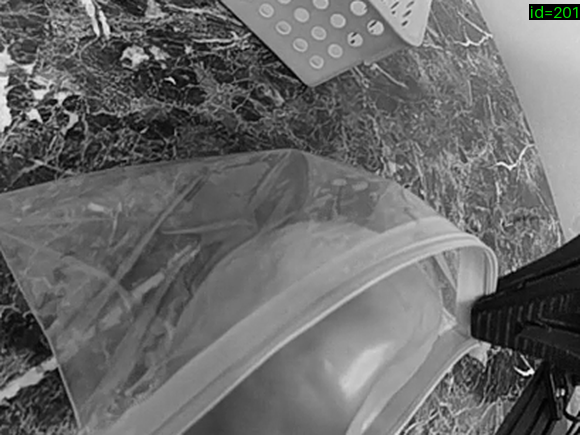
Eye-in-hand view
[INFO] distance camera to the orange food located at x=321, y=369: 0.111 m
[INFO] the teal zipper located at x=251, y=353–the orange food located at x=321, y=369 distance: 0.022 m
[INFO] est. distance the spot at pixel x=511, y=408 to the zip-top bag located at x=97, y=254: 0.391 m
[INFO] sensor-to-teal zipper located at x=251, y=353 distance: 0.097 m
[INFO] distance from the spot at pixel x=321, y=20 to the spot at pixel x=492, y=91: 0.400 m
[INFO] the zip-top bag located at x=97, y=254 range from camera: 0.186 m
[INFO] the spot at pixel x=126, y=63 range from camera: 0.219 m
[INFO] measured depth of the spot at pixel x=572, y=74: 0.643 m
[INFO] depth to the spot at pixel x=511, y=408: 0.398 m
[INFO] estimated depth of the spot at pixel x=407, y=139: 0.378 m
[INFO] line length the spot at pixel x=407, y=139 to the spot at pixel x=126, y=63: 0.235 m
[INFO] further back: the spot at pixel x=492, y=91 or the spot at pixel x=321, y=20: The spot at pixel x=492, y=91
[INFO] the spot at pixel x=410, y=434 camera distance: 0.290 m
